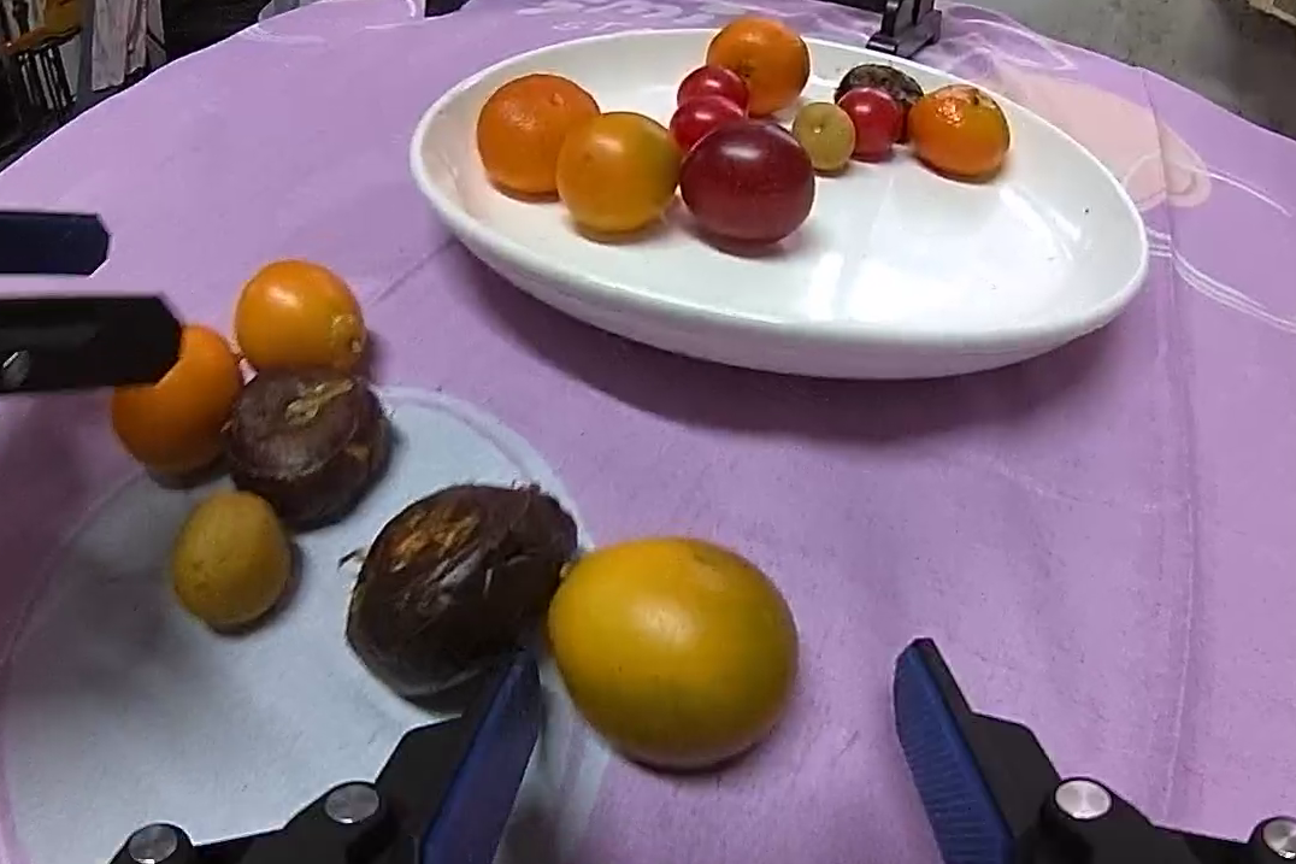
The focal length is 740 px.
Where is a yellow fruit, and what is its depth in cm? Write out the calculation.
Location: (673, 641)
Edges: (637, 541), (720, 762)
Span in the image = sqrt((720 - 637)^2 + (762 - 541)^2) = 236 px
Actual span: about 3.7 cm
Distance = focal length * actual span / span in the image = 740 * 3.7 / 236 = 11.6 cm
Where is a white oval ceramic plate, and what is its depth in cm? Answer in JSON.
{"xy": [914, 271], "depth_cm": 22.3}
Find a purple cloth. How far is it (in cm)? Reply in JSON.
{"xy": [1256, 544], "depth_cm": 15.9}
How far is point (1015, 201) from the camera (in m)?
0.265
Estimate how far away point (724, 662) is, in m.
0.106
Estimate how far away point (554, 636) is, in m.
0.113
